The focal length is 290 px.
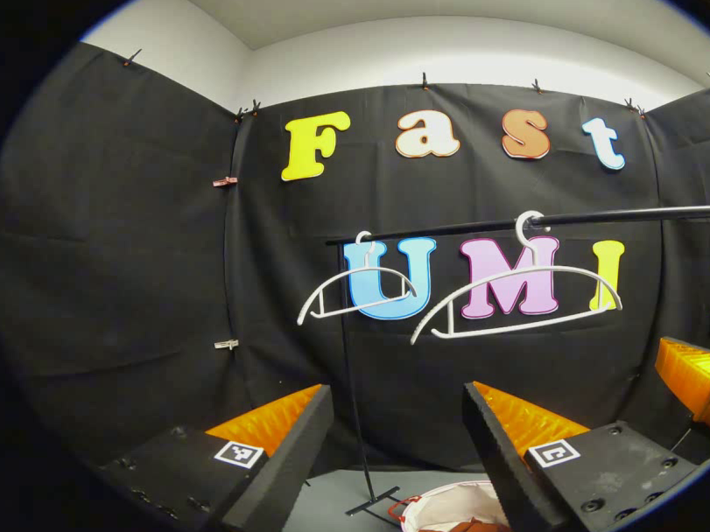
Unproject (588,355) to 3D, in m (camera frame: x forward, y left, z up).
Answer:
(0.740, -0.872, -0.408)

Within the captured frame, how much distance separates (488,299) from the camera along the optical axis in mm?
899

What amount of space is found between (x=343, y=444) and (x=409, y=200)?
51.81 inches

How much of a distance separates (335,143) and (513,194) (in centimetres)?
72.4

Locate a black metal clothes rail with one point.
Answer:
(551, 221)

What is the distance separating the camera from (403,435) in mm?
1054

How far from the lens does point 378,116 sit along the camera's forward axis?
98.7cm

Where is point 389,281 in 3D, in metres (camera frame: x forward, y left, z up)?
(1.011, -0.123, -0.064)

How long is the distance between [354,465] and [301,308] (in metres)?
1.017

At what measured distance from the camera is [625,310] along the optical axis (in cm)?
71.1

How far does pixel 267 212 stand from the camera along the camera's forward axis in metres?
1.126

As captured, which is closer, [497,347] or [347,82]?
[497,347]

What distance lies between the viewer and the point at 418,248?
0.964m

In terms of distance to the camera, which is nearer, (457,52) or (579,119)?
(579,119)

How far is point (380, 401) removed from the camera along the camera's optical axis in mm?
1054

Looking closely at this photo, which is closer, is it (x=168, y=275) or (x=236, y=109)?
(x=168, y=275)

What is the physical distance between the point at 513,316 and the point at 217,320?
1199 mm

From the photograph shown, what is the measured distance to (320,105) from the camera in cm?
105.4

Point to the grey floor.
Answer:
(340, 500)
